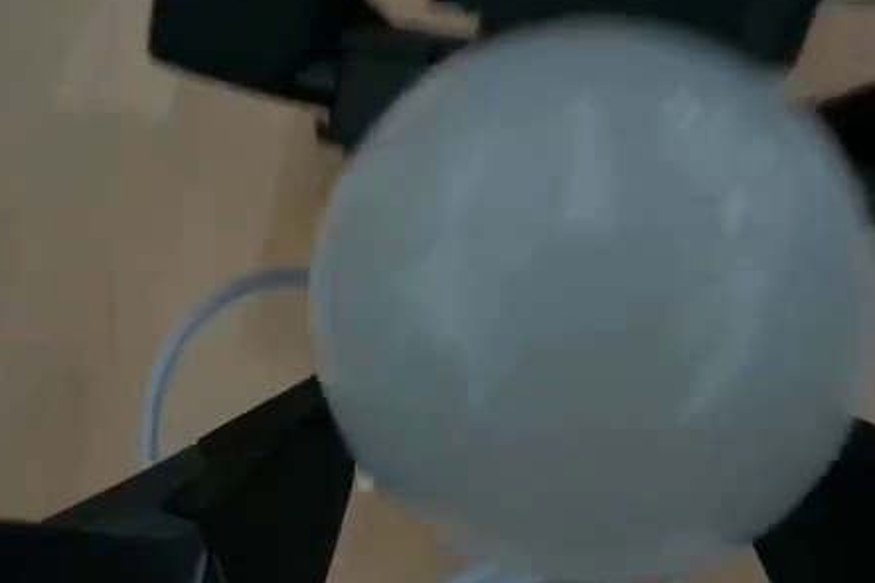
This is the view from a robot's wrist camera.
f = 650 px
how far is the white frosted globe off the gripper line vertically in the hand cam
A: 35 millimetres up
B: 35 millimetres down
A
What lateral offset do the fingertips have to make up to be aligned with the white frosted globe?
1 millimetre right
